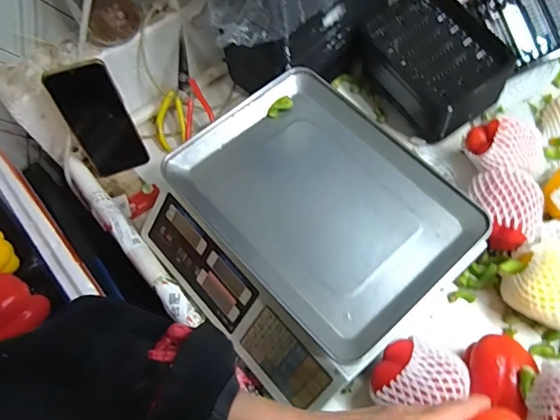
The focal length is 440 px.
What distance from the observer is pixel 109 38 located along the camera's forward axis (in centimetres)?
61.7

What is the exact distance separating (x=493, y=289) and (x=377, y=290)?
0.656 feet

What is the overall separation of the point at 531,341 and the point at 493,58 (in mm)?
387

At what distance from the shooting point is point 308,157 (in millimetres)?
565

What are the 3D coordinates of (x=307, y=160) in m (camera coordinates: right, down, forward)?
(0.037, -0.061, 0.563)

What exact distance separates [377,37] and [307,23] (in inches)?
6.16

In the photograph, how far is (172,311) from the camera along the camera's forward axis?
0.553 m

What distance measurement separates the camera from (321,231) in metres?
0.519

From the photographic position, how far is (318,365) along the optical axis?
46.5cm

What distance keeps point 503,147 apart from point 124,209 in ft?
1.690

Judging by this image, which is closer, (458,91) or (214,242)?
(214,242)

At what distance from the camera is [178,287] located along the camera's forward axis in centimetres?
57.2

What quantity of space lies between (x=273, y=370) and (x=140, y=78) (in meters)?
0.463

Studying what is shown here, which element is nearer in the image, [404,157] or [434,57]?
[404,157]

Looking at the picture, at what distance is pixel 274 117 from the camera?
1.896ft

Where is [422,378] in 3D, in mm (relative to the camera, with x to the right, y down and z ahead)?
(151, 177, 443)

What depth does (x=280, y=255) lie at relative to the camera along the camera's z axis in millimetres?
502

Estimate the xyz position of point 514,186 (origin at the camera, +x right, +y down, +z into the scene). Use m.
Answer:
(0.286, -0.028, 0.516)

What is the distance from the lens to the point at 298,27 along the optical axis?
557mm

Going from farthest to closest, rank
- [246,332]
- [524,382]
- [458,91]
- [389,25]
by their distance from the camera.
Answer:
1. [389,25]
2. [458,91]
3. [246,332]
4. [524,382]

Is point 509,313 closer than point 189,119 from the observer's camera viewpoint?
Yes

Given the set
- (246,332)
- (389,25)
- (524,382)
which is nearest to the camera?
(524,382)

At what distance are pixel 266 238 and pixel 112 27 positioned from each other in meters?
0.334
